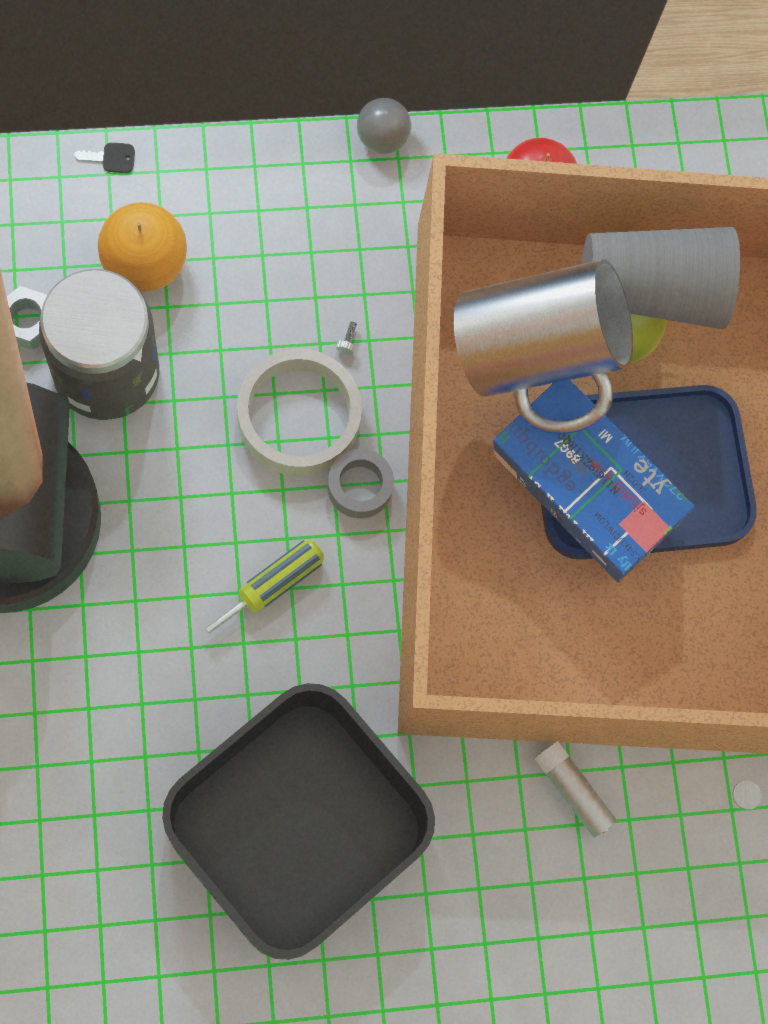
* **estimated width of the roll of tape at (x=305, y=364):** 0.09 m.
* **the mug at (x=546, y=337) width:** 0.12 m.
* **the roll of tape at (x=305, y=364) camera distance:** 1.30 m.
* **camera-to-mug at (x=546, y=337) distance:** 1.16 m.
